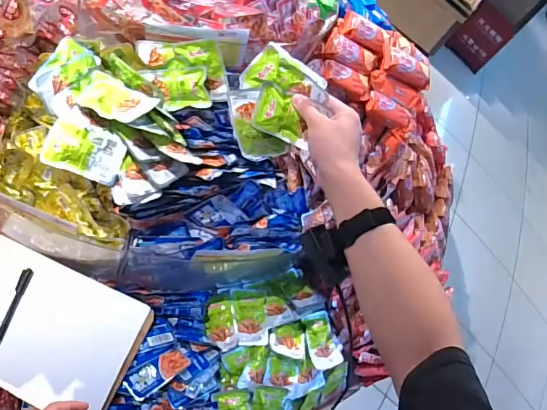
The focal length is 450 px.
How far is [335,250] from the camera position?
1.629 ft

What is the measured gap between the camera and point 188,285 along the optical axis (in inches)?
30.48

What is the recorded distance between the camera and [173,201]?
60.6 centimetres

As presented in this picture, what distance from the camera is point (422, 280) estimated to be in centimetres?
41.4

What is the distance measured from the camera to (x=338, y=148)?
1.688 ft

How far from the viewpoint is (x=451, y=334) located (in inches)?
15.64

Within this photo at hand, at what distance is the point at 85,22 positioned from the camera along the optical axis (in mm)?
632
